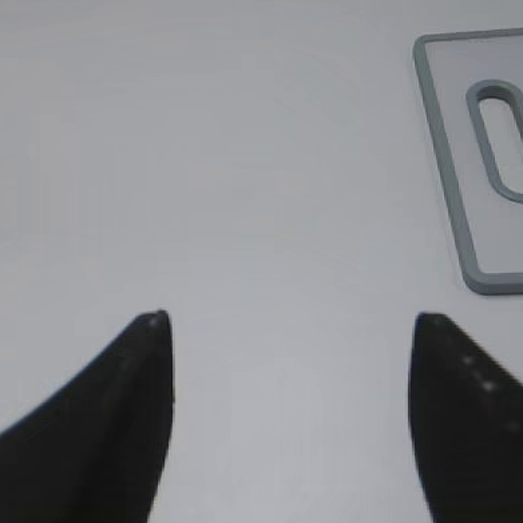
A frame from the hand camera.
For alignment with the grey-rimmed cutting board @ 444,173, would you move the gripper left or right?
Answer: Right
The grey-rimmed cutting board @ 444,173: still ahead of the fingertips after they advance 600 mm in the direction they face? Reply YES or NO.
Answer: NO
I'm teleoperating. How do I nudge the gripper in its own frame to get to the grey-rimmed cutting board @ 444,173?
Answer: 104 mm to the right, 69 mm down, 303 mm forward
